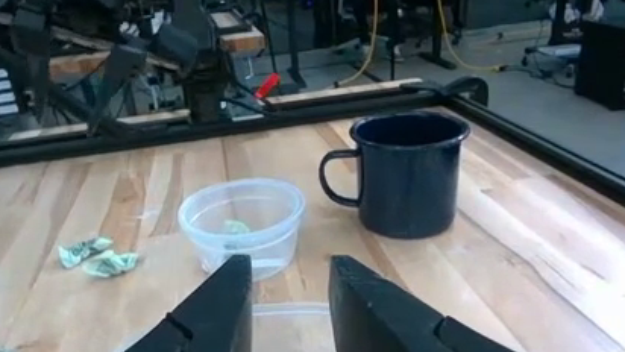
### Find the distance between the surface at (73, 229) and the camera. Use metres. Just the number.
0.500

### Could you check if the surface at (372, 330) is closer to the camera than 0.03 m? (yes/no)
no

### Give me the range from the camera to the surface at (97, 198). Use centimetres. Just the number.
57.3

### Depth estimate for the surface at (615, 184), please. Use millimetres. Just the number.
505

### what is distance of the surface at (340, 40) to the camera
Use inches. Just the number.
161.8

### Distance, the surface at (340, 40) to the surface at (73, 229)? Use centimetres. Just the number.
381.7

